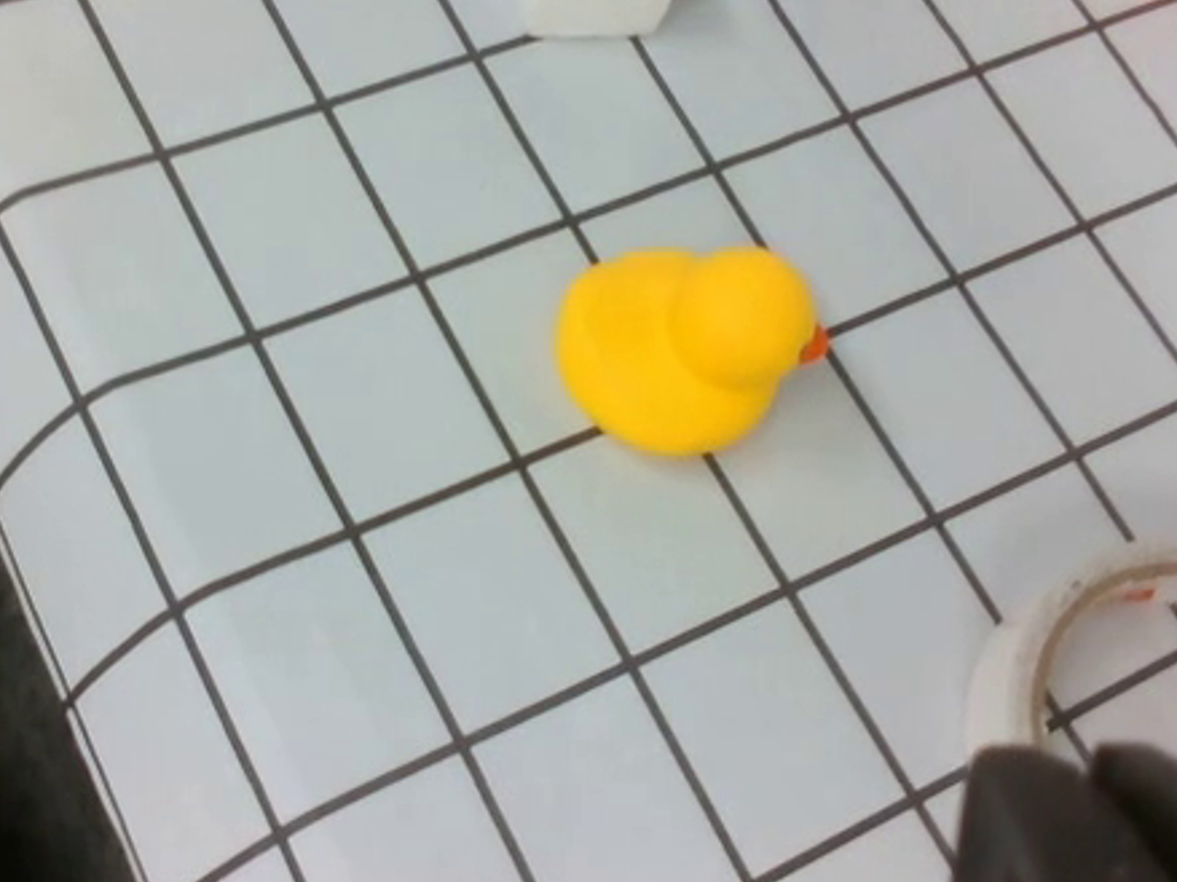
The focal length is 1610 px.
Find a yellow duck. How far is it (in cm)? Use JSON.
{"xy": [679, 352], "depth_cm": 34.9}
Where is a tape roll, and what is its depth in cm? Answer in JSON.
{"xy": [1081, 623], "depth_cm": 35.8}
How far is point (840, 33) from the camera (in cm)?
41.9
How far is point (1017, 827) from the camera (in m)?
0.100
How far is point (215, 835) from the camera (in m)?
0.328
